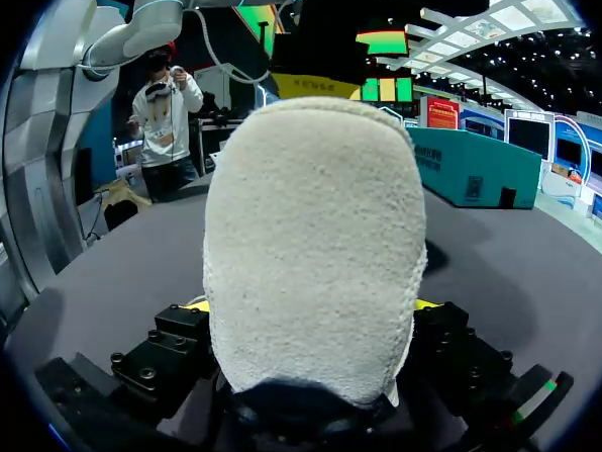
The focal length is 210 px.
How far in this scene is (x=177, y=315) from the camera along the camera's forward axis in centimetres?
7.1

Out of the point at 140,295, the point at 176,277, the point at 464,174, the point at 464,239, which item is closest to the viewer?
the point at 140,295

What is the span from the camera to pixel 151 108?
90.0 cm

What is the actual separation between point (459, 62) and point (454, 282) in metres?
8.953

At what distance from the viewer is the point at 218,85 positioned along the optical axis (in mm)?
4010

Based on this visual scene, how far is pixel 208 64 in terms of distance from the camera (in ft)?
12.746

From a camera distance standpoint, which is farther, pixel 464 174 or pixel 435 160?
pixel 435 160

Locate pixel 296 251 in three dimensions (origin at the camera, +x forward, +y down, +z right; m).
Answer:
(0.053, 0.006, -0.001)

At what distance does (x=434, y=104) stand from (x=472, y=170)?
7326 millimetres

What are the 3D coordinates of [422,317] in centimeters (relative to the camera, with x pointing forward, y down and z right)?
(7.3, 3.9, 5.0)

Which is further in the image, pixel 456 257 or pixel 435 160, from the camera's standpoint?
pixel 435 160

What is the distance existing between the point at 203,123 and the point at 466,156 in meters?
2.138

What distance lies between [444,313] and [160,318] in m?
0.116

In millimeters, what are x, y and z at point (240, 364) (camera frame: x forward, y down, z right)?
(55, 43, -19)

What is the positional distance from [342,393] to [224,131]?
2.490 m

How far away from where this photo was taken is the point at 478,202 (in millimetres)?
302

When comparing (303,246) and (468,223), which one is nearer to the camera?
(303,246)

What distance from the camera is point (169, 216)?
32.0 cm

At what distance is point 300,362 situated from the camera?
0.168ft

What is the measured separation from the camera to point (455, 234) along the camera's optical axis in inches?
9.10

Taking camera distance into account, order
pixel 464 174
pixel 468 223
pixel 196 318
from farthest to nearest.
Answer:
pixel 464 174
pixel 468 223
pixel 196 318

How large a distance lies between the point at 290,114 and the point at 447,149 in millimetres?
408

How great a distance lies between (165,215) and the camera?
0.328m
